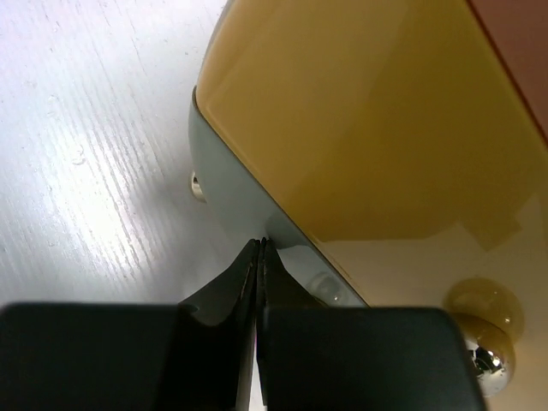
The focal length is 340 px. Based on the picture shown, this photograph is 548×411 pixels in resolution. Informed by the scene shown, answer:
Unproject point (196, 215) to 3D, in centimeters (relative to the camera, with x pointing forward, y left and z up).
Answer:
(20.2, 4.7, -0.3)

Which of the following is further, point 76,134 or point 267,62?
point 76,134

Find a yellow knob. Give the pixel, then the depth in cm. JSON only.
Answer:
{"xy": [483, 314], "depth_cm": 8.9}

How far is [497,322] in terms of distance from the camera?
88 mm

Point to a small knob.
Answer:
(198, 185)

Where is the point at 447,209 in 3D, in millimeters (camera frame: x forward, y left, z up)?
(78, -40, 0)

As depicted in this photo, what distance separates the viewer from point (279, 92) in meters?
0.08

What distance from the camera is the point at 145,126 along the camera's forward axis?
0.637 ft

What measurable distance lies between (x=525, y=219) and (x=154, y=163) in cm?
17.7

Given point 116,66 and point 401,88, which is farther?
point 116,66

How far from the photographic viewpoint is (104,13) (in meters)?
0.19

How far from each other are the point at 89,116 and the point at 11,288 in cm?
9.3

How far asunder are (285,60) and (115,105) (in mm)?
145

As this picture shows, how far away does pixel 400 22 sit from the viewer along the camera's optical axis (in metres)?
0.06

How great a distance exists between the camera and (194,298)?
0.275 ft

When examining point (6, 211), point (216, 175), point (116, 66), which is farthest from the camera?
point (116, 66)

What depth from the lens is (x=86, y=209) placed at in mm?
173

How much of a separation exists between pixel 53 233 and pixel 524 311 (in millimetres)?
191

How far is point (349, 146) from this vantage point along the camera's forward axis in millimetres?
82
